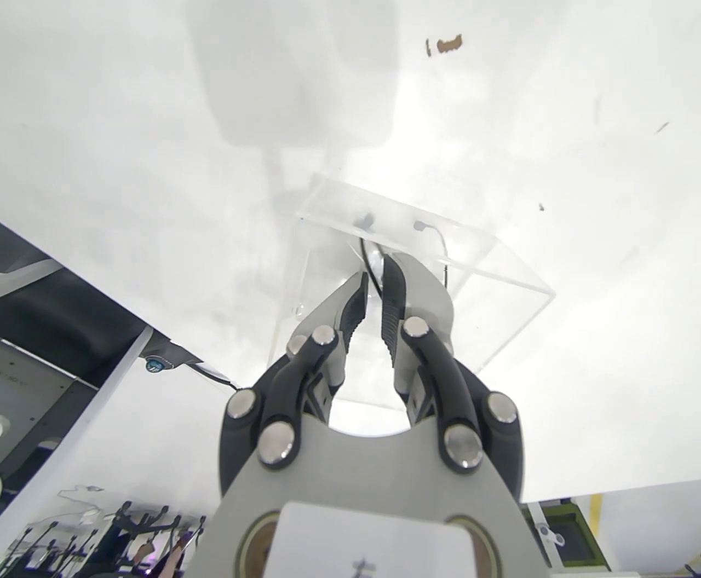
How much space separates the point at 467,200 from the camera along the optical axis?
11.1 cm

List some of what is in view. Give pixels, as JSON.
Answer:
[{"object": "clear plastic block", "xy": [492, 307]}, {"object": "thin black zip tie", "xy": [365, 256]}]

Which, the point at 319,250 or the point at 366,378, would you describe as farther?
the point at 366,378

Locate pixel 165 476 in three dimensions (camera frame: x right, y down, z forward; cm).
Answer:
(-160.7, 160.5, 189.8)

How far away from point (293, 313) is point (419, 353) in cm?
9.9

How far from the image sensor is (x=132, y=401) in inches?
52.59

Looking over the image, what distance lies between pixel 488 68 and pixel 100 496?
3.828 meters

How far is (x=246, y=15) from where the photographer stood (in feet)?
0.258

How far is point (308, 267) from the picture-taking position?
133 millimetres

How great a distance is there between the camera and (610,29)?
0.260 ft

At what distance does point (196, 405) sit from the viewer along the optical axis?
1346mm

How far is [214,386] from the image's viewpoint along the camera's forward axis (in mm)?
1254

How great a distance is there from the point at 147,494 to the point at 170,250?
335.8 centimetres

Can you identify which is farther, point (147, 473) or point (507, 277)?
point (147, 473)

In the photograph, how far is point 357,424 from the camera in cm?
23.1

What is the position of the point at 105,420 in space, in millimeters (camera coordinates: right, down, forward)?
(-1589, 899, 1457)

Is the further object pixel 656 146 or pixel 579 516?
pixel 579 516

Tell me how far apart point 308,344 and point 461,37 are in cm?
11.5
